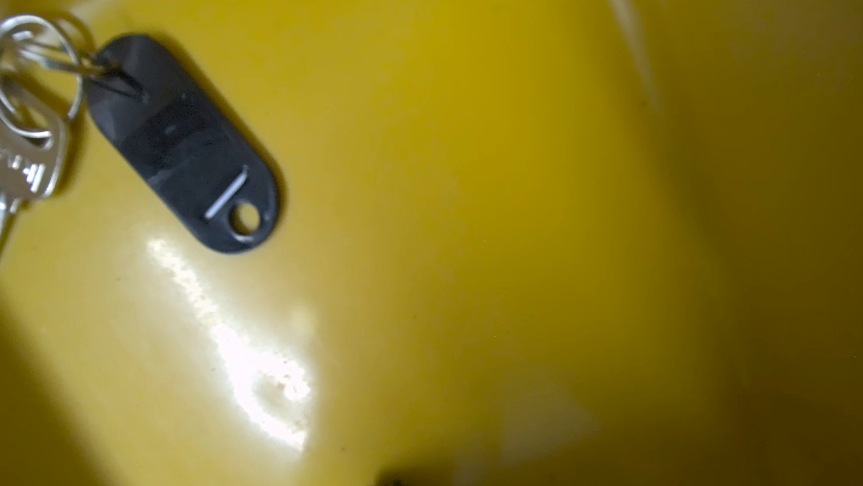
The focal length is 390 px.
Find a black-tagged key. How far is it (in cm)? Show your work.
Pixel: (156, 116)
Edge pixels: (144, 179), (220, 111)
Apparent size = √((220 − 144)² + (179 − 111)²) = 102 px
Physical size ≈ 2.2 cm
Distance from the camera = focal length × physical size ÷ apparent size = 390 × 2.2 ÷ 102 = 8.4 cm
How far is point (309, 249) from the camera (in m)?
0.088
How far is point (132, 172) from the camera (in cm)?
8.8
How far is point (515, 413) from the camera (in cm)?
9.2
